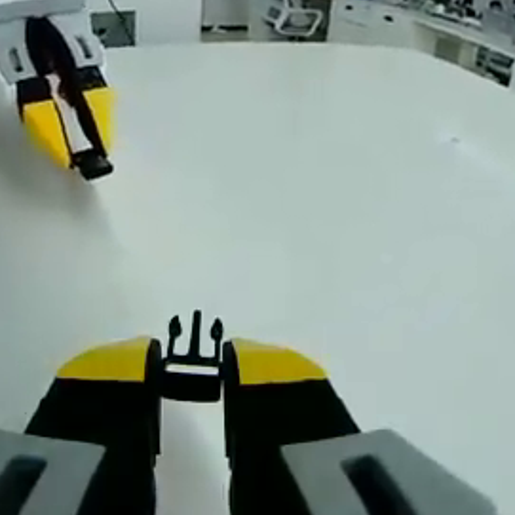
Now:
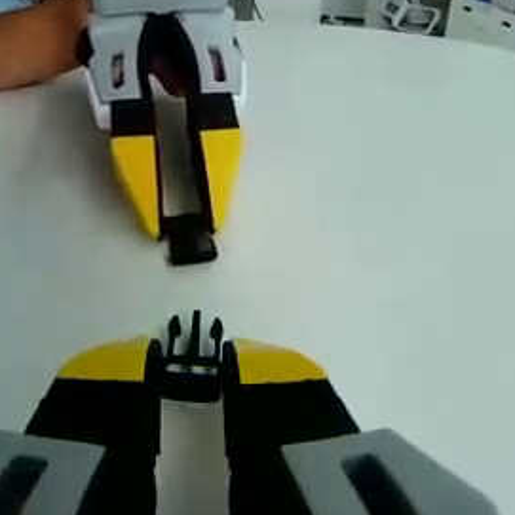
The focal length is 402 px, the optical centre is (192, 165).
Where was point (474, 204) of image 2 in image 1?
[318, 201]
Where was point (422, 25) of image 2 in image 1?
[305, 27]
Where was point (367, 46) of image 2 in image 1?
[233, 62]
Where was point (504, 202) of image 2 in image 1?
[350, 195]
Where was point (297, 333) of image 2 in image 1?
[152, 324]
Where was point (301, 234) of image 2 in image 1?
[154, 245]
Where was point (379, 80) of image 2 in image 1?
[238, 96]
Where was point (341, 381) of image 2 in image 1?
hidden
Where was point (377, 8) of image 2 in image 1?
[259, 14]
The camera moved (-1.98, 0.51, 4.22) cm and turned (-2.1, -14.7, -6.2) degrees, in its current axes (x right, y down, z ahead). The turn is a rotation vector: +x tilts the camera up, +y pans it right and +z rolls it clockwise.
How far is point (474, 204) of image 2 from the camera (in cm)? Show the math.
In image 1: (318, 201)
Lens distortion: too large to triangulate
Depth by eye ~ 20.1 cm
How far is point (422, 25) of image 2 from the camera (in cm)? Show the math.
In image 1: (305, 27)
Lens distortion: too large to triangulate
Depth by eye ~ 262.1 cm
